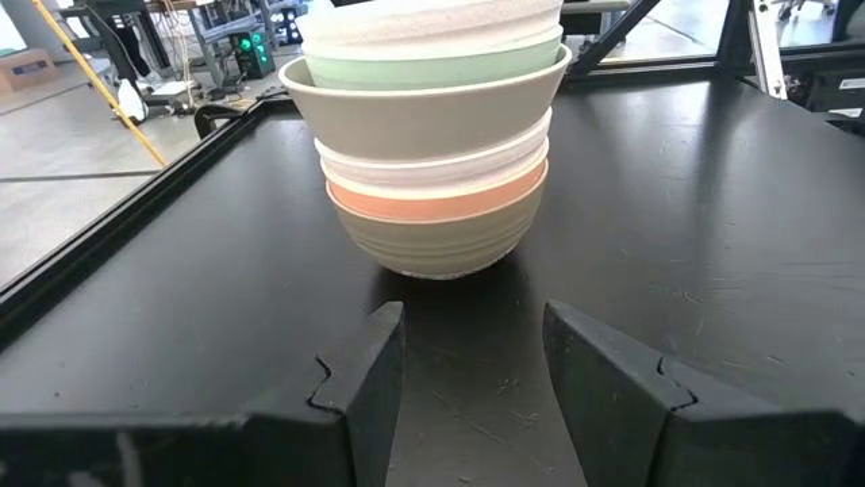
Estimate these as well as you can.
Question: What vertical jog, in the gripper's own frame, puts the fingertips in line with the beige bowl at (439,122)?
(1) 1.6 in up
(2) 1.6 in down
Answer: (1) 1.6 in up

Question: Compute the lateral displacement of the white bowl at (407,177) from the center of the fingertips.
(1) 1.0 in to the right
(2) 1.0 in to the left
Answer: (2) 1.0 in to the left

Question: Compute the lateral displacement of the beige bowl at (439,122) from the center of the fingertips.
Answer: 0.3 in to the left

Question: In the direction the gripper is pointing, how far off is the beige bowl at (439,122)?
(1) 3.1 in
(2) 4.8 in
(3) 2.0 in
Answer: (2) 4.8 in

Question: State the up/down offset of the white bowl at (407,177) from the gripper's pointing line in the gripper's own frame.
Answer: 0.4 in up

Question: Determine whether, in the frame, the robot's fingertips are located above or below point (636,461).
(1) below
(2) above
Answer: (2) above

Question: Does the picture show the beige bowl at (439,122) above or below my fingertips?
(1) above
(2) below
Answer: (1) above

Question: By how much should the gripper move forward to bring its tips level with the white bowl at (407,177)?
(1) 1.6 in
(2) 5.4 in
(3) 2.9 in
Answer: (2) 5.4 in

